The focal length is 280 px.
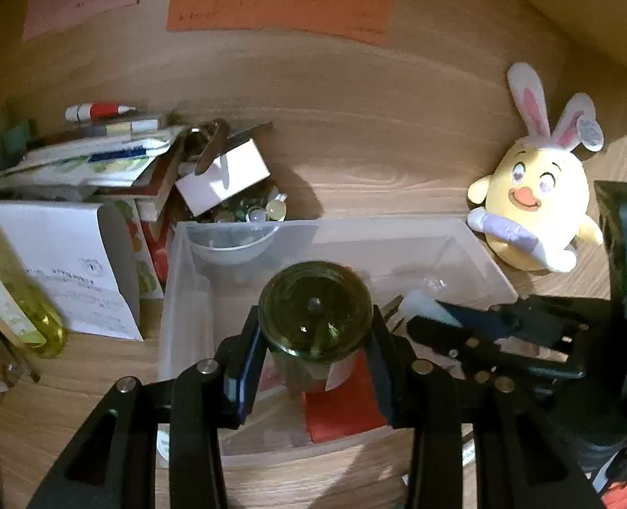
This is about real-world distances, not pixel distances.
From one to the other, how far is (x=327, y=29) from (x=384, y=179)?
193mm

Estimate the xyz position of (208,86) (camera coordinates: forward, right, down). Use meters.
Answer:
(0.214, -0.098, -0.154)

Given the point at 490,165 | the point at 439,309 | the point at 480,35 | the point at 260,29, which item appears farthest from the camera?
the point at 490,165

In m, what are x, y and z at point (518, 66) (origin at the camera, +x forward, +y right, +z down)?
(0.223, 0.260, -0.234)

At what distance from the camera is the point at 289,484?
0.141m

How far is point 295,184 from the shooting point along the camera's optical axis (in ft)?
1.024

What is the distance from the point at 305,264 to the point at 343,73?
220 millimetres

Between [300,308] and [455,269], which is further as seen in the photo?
[455,269]

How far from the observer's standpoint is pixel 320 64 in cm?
22.2

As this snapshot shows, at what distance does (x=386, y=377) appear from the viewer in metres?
0.078

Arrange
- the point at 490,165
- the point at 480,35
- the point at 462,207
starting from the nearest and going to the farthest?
1. the point at 480,35
2. the point at 490,165
3. the point at 462,207

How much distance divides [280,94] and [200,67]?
0.081 meters

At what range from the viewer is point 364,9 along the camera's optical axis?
18.6cm

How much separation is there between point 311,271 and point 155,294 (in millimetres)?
189

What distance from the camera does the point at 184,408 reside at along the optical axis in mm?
59

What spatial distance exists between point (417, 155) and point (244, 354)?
0.319 m

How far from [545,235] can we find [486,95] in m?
0.190

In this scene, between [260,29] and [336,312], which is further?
[260,29]

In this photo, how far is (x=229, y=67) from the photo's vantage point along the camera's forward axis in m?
0.207

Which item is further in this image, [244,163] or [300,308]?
[244,163]

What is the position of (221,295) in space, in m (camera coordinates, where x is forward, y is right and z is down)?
(0.242, -0.083, 0.038)

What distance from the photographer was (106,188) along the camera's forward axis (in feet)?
0.469

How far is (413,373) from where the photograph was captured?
0.075 m
